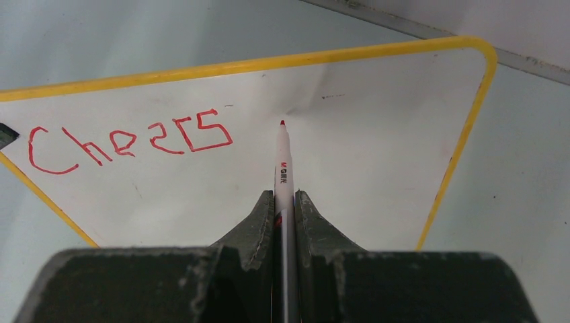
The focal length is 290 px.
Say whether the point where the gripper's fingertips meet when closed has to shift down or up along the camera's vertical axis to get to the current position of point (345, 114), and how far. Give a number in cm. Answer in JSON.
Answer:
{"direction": "up", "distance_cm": 5.1}

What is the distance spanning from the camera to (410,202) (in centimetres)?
27.2

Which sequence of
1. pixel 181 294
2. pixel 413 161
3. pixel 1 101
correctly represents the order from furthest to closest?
pixel 413 161 → pixel 1 101 → pixel 181 294

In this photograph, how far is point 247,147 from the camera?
0.716 feet

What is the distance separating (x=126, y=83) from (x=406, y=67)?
0.577 ft

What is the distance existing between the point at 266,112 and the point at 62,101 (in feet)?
0.431

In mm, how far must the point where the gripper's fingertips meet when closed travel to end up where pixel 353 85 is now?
89

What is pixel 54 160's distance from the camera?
0.215 m

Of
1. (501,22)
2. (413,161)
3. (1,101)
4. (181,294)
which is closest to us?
(181,294)

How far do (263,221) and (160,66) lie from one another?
40.8 centimetres

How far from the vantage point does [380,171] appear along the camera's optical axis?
24.3 cm

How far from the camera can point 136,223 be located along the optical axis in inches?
10.56

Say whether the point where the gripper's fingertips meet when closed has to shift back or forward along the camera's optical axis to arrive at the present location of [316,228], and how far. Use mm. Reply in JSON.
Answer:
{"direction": "back", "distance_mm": 58}

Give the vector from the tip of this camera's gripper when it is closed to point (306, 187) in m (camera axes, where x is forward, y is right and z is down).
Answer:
(0.101, 0.017, 0.004)

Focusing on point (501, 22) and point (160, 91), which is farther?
point (501, 22)

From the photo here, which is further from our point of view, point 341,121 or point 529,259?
point 529,259

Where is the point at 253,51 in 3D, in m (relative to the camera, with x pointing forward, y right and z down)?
(0.424, -0.051, -0.164)

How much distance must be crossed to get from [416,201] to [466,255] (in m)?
0.258

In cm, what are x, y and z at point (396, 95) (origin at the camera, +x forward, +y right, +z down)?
(19.5, 7.4, -4.6)

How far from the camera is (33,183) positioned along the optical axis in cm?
22.9

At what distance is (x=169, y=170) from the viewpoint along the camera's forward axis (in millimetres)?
229

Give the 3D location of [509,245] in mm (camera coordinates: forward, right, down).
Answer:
(382, 296, 111)

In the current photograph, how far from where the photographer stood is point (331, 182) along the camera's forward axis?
0.248 metres

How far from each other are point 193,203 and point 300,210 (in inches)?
6.78

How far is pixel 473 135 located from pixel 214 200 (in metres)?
0.363

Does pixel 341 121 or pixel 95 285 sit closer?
pixel 95 285

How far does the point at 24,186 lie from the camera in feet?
1.327
